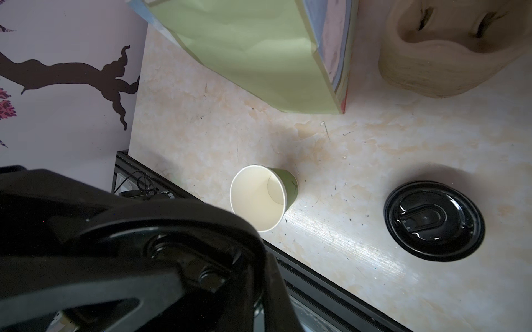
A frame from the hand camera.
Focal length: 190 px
1. If I'm looking into the lens and want the cup moved next to the black lid, do I move it to my left or right?
Left.
2. If the cup and the black lid swapped places, which way would the cup have to move across the image, left or right?
Right.
3. If the camera's near clipping plane were pushed steadily outward, which of the cup or the black lid would get clipped first?
The black lid.
4. Suppose a laser rangefinder on the camera measures both. Which reflection returns later, the cup or the black lid?
The cup.
